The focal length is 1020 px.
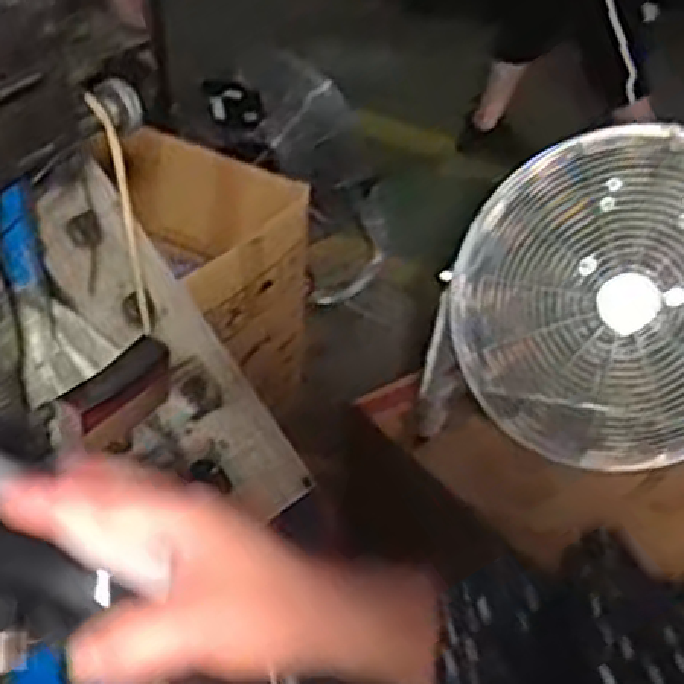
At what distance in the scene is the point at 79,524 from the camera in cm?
41.0

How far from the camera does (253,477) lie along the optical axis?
1.12 m

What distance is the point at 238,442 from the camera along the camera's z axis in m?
1.12

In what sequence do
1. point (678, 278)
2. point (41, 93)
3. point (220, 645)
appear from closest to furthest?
point (220, 645), point (41, 93), point (678, 278)

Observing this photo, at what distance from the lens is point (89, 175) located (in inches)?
43.56

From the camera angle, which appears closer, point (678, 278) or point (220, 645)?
point (220, 645)

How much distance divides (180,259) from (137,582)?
4.169 feet

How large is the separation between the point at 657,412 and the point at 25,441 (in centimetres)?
113.5

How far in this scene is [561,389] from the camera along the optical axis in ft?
5.55

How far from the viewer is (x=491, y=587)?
0.43 meters

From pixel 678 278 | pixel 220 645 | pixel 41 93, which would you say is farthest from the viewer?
pixel 678 278

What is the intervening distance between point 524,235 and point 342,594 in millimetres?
1287

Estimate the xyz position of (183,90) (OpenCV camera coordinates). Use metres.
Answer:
(-0.369, -0.560, 2.436)

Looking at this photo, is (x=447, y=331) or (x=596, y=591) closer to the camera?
(x=596, y=591)

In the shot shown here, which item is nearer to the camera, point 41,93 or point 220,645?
point 220,645

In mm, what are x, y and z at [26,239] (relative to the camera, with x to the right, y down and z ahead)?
(-291, -93, 942)

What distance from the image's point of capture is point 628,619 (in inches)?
16.25

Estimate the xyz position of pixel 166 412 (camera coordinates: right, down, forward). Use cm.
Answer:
(-18.2, 7.3, 104.7)

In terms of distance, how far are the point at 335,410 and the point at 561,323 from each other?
0.38m

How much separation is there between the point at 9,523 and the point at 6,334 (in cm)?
38.3

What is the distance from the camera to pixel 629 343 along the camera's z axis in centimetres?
164.7

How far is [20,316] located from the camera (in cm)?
94.5

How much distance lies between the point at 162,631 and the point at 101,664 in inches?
1.11
